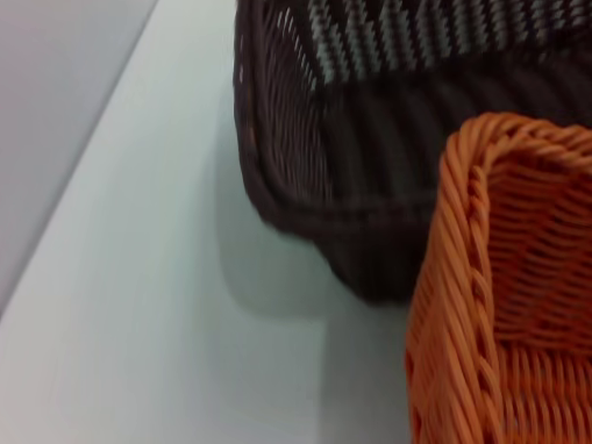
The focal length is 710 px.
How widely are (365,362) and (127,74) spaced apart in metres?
0.284

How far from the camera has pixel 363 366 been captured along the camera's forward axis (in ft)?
1.180

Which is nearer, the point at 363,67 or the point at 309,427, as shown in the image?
the point at 309,427

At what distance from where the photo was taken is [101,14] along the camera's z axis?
50.2 cm

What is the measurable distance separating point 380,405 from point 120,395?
0.452ft

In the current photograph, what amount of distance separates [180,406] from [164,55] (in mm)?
271

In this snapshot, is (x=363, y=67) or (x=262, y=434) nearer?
(x=262, y=434)

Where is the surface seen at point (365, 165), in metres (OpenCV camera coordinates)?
(0.043, -0.035, 0.439)

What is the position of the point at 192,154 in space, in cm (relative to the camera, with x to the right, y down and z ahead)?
(-6.8, -4.5, 46.5)

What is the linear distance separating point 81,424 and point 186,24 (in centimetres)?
30.7

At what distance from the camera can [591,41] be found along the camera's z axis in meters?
0.476

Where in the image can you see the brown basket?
(387, 100)

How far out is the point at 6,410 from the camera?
380 mm

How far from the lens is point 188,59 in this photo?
516 mm

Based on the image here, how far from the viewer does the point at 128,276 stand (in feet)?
1.369

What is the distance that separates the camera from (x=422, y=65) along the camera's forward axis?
48.2 cm

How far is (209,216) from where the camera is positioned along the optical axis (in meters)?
0.433
